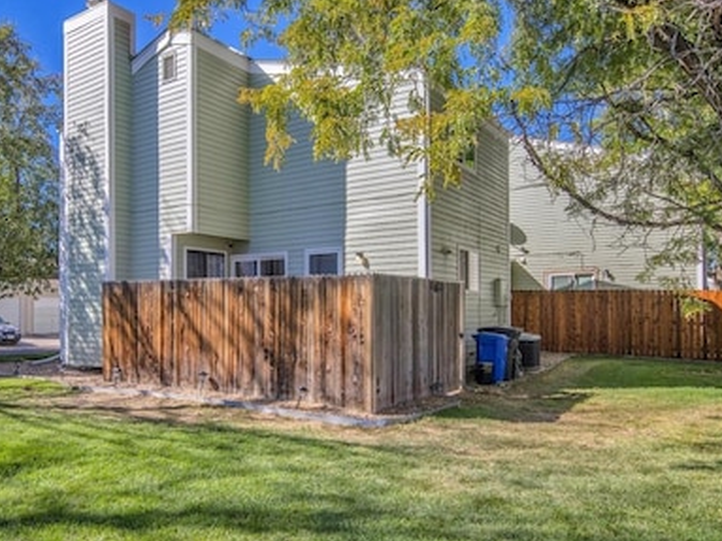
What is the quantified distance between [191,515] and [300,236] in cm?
755

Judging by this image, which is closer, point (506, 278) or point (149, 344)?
point (149, 344)

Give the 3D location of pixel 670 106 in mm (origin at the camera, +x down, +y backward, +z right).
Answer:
(-1892, -7353, 3518)

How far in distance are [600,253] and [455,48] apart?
48.9ft

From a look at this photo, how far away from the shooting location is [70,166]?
451 inches

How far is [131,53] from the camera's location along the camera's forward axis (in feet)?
37.2

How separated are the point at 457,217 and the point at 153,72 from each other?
20.8 ft

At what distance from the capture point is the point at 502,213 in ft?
44.2

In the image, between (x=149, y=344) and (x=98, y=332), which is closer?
(x=149, y=344)

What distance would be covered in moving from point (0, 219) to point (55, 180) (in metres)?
1.87

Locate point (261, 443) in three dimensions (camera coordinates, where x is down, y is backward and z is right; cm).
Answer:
(167, -563, -98)

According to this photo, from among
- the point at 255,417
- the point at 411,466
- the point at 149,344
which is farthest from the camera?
the point at 149,344

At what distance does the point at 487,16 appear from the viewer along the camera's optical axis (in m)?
4.96

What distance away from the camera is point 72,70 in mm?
11495

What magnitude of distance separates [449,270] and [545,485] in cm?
607

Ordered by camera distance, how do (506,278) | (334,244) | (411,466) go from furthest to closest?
1. (506,278)
2. (334,244)
3. (411,466)

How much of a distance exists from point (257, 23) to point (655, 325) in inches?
496

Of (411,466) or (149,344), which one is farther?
(149,344)

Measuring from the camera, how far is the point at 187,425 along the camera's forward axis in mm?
6377

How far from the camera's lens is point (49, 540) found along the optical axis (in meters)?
3.27

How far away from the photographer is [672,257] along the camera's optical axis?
10.7m

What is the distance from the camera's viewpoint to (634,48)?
19.2 ft

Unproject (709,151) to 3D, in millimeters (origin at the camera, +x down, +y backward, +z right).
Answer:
(-1474, -7967, 4275)
